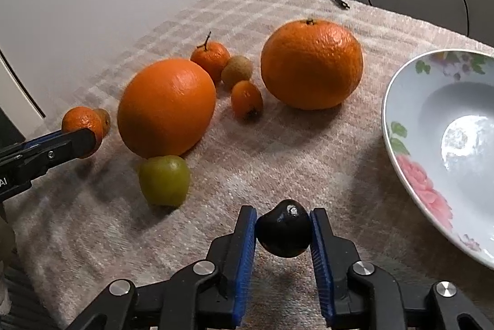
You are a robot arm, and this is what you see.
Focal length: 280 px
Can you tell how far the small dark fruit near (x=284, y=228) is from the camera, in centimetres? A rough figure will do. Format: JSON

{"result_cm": 11}

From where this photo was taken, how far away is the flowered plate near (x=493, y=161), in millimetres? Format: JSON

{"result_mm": 146}

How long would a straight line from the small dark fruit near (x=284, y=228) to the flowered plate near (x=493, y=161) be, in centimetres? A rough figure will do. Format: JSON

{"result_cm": 15}

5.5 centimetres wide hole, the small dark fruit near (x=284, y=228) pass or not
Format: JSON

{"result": true}

